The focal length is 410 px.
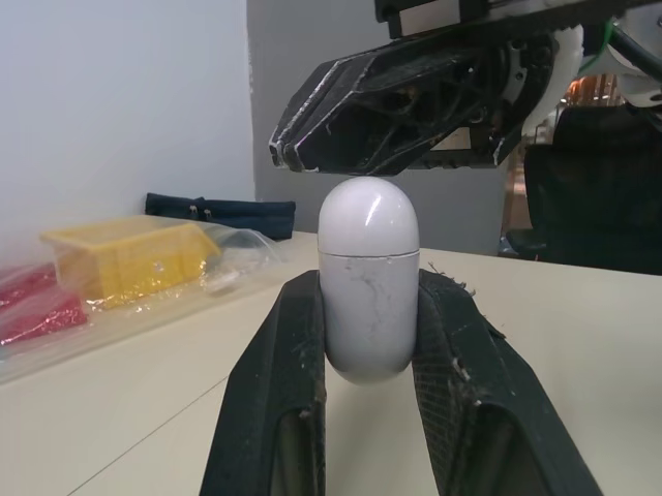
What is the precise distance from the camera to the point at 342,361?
8.0cm

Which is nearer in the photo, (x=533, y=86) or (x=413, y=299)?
(x=413, y=299)

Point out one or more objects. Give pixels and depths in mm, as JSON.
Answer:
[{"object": "small white case", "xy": [367, 258], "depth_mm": 75}]

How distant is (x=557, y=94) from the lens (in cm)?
13.9

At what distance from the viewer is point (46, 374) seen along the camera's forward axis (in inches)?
13.04

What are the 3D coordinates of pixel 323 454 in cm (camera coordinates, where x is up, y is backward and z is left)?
(-3.3, -6.4, 0.1)

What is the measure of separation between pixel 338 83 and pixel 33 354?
0.406m

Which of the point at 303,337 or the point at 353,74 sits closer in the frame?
the point at 303,337

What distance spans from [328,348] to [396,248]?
0.083 feet

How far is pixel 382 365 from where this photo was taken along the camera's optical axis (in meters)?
0.079

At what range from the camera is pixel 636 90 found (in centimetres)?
21.8

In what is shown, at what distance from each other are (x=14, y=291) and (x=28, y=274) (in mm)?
35

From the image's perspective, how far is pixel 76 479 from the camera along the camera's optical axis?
8.89 inches

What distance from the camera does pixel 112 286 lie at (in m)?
0.461

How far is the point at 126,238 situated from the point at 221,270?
125 mm

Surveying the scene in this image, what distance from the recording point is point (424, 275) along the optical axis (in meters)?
0.084

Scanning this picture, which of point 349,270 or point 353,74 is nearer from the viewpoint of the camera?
point 349,270

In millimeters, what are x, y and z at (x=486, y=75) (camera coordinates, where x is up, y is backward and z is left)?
(55, -127, -49)
